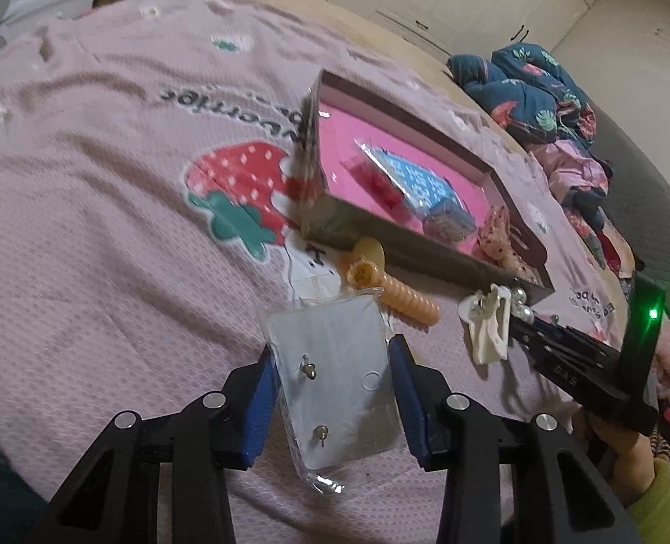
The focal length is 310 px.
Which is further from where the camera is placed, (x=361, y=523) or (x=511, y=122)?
(x=511, y=122)

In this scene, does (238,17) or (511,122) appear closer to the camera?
(238,17)

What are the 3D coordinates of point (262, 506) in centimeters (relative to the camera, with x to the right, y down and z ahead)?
(-3.1, 10.2, 10.2)

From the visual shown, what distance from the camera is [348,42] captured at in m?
0.54

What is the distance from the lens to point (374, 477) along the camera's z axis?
0.13 m

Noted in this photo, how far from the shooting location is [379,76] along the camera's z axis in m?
0.47

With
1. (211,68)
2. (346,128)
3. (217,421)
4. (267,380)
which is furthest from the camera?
(346,128)

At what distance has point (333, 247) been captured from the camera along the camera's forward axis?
20.5 cm

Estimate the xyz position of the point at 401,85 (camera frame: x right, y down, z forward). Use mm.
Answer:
(131, -364, 508)

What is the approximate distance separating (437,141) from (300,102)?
203mm

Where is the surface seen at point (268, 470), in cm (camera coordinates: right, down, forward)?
(-3.0, 8.8, 11.3)

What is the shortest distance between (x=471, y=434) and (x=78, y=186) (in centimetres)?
21.6

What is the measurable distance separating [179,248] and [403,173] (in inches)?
9.68

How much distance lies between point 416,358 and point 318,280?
0.08 metres

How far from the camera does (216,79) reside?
0.791 feet

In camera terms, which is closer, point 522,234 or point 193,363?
point 193,363

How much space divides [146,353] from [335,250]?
133 millimetres

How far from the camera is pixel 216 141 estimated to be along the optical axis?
0.20 meters

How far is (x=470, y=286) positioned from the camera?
25.7 centimetres

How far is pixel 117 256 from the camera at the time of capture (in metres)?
0.12

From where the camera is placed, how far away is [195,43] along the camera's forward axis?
0.850 ft

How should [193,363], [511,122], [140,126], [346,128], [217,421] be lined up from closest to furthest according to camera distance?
[217,421] < [193,363] < [140,126] < [346,128] < [511,122]

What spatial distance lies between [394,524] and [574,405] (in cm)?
26.9
